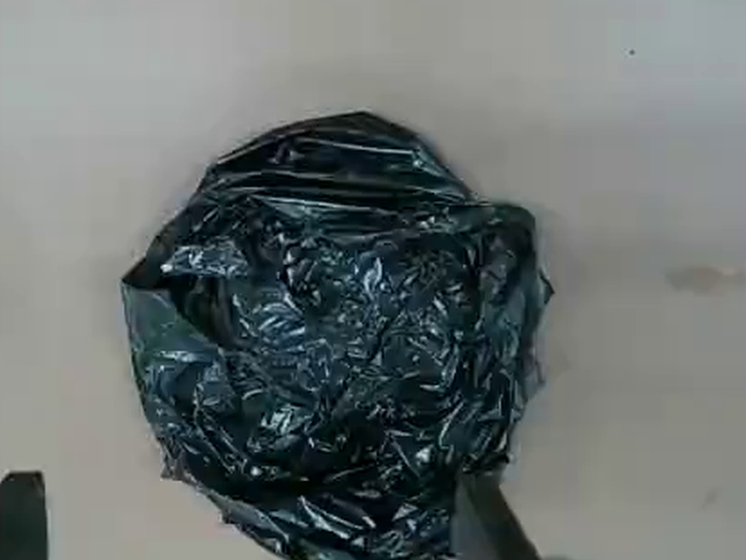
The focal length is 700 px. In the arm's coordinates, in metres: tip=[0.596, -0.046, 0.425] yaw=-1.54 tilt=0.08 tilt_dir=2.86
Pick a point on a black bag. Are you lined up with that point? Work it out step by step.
Black bag: at (336, 308)
Going straight down, the gripper lands at: (302, 225)
Gap right in the picture ≈ 0.026 m
Gap up in the picture ≈ -0.071 m
Picture right, in the arm's axes = (cos(yaw), sin(yaw)) = (cos(-1.54), sin(-1.54)) = (0.031, -1.000)
Picture up, in the arm's axes = (-sin(yaw), cos(yaw)) = (1.000, 0.031)
Move = gap right × picture right + gap up × picture up = 0.026 × (0.031, -1.000) + (-0.071) × (1.000, 0.031) = (-0.070, -0.028) m
Target = tip + move = (0.596, -0.046) + (-0.070, -0.028) = (0.526, -0.074) m
Length of the move = √((-0.070)² + (-0.028)²) = 0.075 m
Lined up (within 0.02 m)? 0.075 ≥ 0.02, so no
